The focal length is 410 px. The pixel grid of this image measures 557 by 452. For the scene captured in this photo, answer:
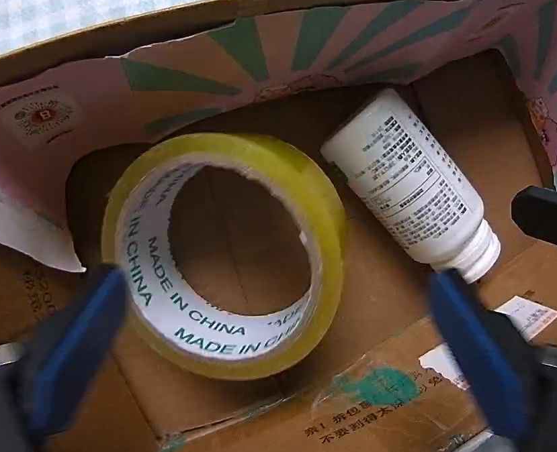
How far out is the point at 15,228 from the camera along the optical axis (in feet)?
0.420

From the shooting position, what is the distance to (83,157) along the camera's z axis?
187 mm

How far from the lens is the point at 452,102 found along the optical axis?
0.779ft

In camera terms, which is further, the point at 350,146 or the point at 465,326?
the point at 350,146

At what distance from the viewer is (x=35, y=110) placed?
13.1 cm

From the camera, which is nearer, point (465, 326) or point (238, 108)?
point (465, 326)

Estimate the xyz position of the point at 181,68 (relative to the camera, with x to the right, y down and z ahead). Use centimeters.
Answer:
(-3.6, -5.7, 14.1)

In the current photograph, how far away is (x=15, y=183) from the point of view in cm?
13.6

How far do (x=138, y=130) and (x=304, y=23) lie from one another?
91 mm

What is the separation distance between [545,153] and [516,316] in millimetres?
133

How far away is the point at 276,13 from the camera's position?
127 millimetres

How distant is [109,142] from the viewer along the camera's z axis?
0.599 feet

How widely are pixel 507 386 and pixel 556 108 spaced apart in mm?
226

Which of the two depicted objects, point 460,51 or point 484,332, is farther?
point 460,51

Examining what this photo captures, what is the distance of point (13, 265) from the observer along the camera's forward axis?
12.4 centimetres

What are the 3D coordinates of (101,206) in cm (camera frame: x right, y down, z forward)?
(-8.6, -0.7, 19.0)

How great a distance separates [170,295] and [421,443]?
12.7cm

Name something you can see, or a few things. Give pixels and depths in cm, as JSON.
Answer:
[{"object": "white bottle", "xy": [410, 190], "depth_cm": 19.2}, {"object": "open cardboard box", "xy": [402, 446], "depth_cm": 13.4}]
